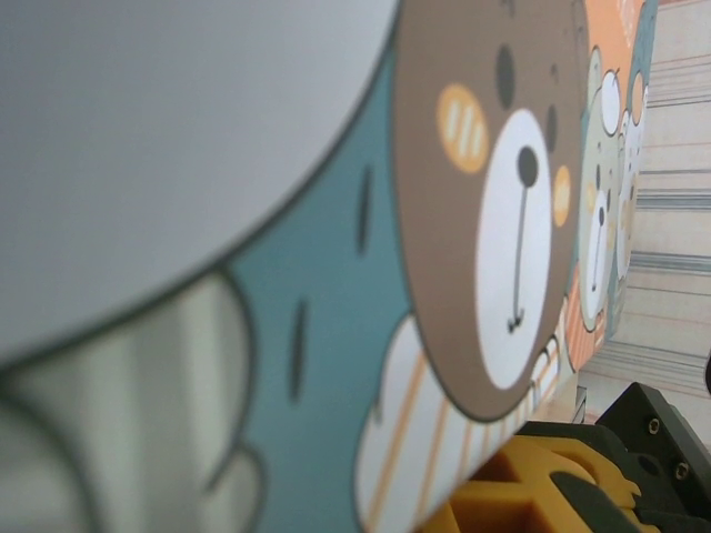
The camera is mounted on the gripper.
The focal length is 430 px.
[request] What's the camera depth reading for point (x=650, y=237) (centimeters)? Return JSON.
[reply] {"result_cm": 50.9}
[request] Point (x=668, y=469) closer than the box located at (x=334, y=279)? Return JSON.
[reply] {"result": false}
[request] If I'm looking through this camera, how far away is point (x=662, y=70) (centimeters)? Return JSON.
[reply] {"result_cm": 48.1}
